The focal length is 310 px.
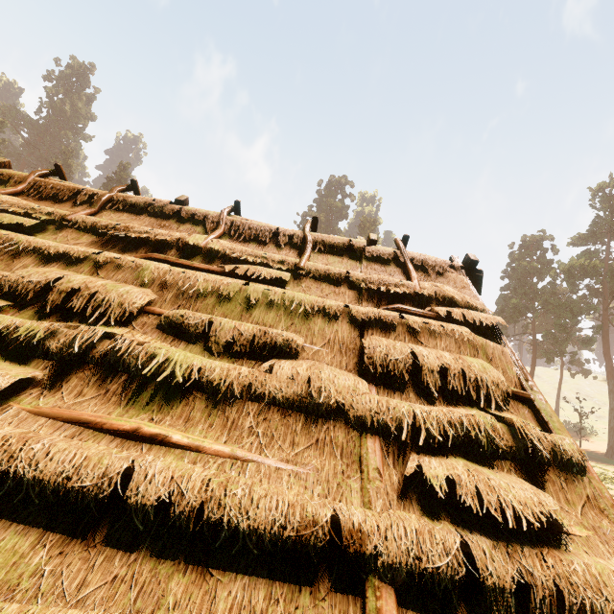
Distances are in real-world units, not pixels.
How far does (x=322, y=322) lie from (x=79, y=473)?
9.16 feet

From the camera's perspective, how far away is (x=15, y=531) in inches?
73.7

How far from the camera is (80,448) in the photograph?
2.16 metres

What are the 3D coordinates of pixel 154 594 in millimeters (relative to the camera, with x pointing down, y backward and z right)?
(1621, -1732, -858)

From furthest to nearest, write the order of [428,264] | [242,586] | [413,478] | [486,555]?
1. [428,264]
2. [413,478]
3. [486,555]
4. [242,586]

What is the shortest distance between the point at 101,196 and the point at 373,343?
5.72m

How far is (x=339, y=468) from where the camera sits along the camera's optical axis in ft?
8.30

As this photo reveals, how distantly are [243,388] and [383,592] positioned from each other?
1778 mm

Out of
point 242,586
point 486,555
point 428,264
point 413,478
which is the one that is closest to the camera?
point 242,586

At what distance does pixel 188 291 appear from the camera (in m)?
4.05

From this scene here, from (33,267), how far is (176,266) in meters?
1.75

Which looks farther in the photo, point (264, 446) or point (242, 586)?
point (264, 446)

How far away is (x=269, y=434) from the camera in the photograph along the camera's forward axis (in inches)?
106

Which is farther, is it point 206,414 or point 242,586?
point 206,414

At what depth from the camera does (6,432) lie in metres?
2.18

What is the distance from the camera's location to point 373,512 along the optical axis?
86.1 inches

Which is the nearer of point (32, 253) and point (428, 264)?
point (32, 253)

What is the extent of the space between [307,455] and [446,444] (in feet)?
4.33

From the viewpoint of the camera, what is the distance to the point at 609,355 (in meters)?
37.2

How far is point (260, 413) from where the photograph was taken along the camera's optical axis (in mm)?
2809

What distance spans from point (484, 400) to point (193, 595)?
3065 mm

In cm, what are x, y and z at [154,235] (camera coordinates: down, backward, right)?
(-119, -512, -254)

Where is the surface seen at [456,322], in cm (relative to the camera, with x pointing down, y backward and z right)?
(24, -465, 226)
